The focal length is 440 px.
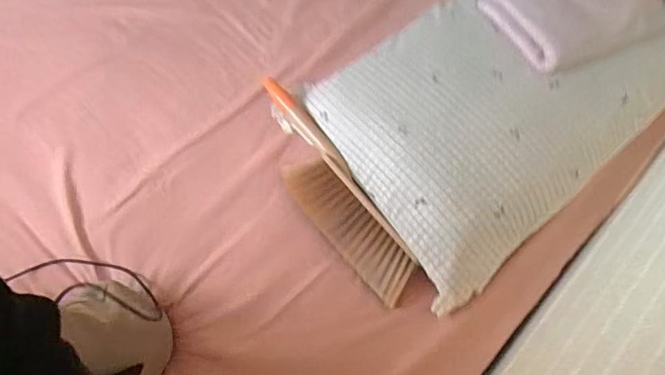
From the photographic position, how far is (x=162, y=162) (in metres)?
0.771

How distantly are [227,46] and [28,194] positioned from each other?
438 millimetres

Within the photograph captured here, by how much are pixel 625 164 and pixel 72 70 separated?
3.397 feet

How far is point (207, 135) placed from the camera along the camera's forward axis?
0.798 metres

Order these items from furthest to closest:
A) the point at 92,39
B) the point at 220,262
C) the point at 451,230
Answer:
the point at 92,39 > the point at 220,262 > the point at 451,230

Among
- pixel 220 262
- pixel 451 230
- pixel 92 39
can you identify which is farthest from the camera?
pixel 92 39

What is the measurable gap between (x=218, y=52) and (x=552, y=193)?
66.9 cm

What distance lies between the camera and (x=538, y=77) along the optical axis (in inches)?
28.48

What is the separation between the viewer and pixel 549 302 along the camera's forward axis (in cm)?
71.4

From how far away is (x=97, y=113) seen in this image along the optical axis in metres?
0.817

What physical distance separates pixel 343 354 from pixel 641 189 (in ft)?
1.924

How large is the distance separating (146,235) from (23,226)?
7.75 inches

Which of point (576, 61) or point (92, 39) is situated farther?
point (92, 39)

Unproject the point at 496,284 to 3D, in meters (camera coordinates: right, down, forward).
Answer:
(0.260, 0.154, 0.692)

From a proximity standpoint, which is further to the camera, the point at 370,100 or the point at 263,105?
the point at 263,105

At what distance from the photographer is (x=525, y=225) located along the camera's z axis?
0.704 m

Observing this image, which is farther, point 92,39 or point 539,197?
point 92,39

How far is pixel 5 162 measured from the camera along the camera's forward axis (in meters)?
0.754

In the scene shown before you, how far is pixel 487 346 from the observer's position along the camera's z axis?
67.6 cm

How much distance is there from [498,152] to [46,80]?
2.746 feet

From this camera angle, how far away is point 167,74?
0.834m

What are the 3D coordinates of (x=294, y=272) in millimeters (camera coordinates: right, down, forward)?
(-63, 141, 727)

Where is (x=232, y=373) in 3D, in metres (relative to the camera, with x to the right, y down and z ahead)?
(-0.153, 0.284, 0.669)
